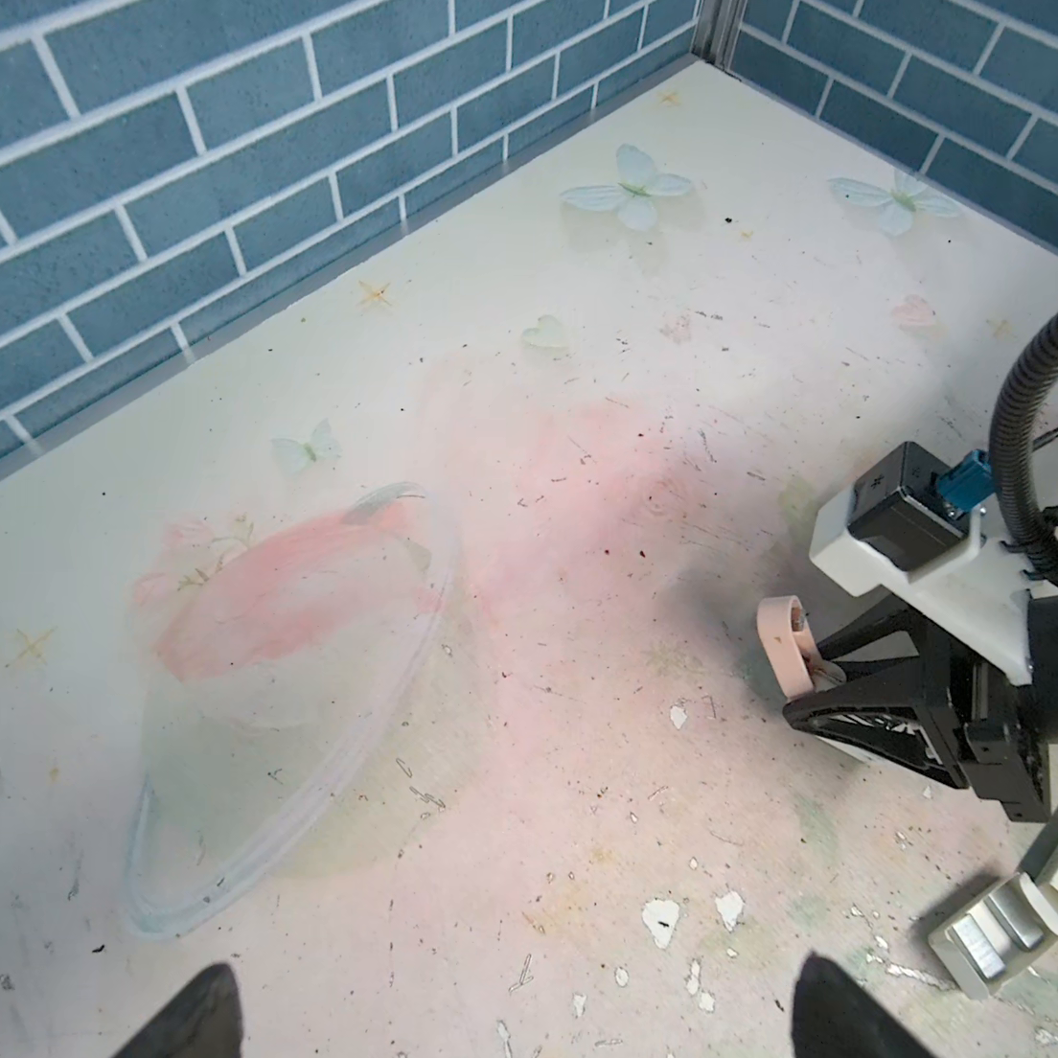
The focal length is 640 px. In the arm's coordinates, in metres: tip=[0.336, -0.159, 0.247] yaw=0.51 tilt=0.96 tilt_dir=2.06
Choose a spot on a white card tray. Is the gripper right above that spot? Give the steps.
White card tray: at (957, 960)
Where the gripper would land: (488, 992)
Offset right in the picture ≈ 0.216 m
Offset up in the picture ≈ 0.010 m
Picture right, in the arm's axes = (cos(yaw), sin(yaw)) = (cos(0.51), sin(0.51)) = (0.873, 0.488)
Picture up, in the arm's axes = (-sin(yaw), cos(yaw)) = (-0.488, 0.873)
Move = offset right × picture right + offset up × picture up = 0.216 × (0.873, 0.488) + 0.010 × (-0.488, 0.873) = (0.184, 0.114) m
Goal = tip + move = (0.336, -0.159) + (0.184, 0.114) = (0.520, -0.045) m
Length of the move = √(0.184² + 0.114²) = 0.216 m
Lined up (within 0.02 m)? 0.216 ≥ 0.02, so no
